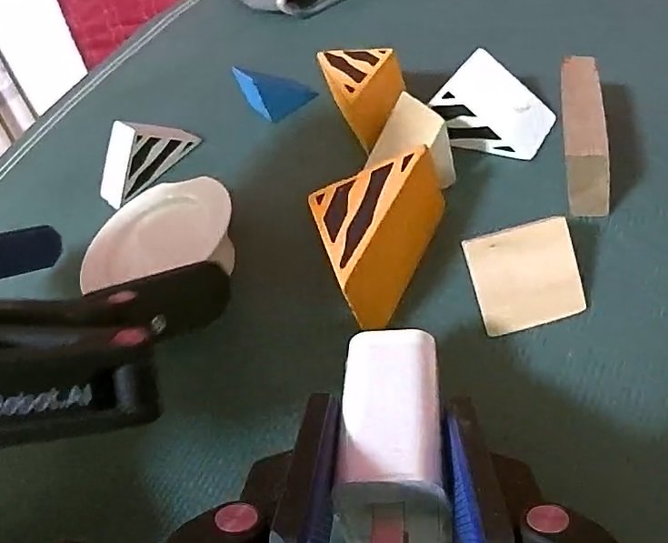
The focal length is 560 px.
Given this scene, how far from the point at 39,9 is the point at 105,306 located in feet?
5.413

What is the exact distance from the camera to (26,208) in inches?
12.31

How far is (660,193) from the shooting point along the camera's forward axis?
0.160m

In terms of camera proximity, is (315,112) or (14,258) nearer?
(14,258)

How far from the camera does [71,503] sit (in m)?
0.157

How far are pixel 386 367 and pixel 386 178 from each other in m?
0.068

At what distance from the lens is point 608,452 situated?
0.379 feet

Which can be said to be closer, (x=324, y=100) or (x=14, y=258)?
(x=14, y=258)

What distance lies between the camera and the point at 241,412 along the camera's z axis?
16.0 cm

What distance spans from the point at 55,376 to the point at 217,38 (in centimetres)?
35.1

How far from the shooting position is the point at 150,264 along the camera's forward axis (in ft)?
0.638

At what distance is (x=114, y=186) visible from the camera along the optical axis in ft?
0.873

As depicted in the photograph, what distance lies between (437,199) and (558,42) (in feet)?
0.428

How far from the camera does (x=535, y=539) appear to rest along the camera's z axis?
70mm

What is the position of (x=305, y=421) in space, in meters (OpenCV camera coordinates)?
(-0.006, 0.029, 0.105)

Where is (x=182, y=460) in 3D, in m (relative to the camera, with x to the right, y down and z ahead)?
(-0.046, 0.055, 0.155)

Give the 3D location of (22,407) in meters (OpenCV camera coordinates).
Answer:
(-0.063, 0.027, 0.098)

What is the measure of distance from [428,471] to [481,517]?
0.069 feet

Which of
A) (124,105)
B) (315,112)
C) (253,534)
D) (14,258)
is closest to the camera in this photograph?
(253,534)

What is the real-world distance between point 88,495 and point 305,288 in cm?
10.0

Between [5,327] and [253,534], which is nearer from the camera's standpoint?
[253,534]

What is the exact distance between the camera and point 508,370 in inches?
5.52

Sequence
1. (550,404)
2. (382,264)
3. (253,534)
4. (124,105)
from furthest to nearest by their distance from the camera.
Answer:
(124,105), (382,264), (550,404), (253,534)
